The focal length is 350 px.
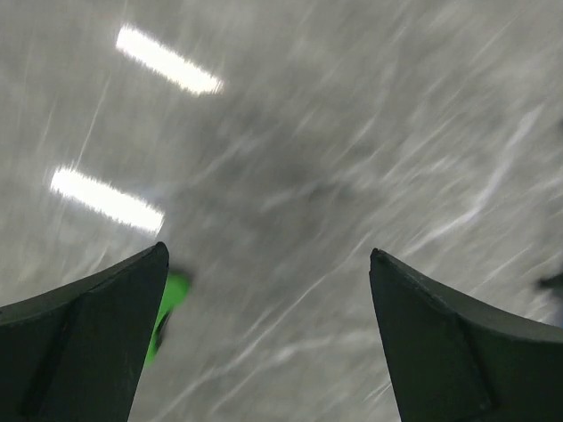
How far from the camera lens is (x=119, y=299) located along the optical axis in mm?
105

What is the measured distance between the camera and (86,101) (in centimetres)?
21.9

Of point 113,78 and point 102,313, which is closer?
point 102,313

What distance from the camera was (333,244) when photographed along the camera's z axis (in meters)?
0.278

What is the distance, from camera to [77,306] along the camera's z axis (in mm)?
84

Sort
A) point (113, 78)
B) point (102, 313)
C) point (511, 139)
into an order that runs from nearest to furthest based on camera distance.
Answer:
point (102, 313) → point (113, 78) → point (511, 139)

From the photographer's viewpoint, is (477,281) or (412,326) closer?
(412,326)

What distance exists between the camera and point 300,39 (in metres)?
0.233

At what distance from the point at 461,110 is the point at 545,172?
0.343ft

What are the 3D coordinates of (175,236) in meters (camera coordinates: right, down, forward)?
(-0.077, 0.018, 0.252)

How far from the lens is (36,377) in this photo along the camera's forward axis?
7.0cm

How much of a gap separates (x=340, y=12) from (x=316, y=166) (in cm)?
10.5

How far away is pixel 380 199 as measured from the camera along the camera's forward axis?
0.276 meters

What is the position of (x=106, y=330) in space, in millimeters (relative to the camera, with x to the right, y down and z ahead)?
(-49, 34, 97)

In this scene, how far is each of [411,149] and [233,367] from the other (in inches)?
8.99

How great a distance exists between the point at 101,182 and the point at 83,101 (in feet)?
0.171

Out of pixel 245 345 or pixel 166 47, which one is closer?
pixel 166 47

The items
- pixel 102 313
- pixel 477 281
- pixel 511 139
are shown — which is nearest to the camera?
pixel 102 313

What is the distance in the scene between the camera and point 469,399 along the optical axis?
7.1 cm

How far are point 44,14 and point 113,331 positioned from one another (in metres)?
0.202

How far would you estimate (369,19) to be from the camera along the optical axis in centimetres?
23.9

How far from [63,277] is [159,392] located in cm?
12.2

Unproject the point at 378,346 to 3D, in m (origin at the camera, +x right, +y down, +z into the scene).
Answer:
(0.088, 0.123, 0.314)
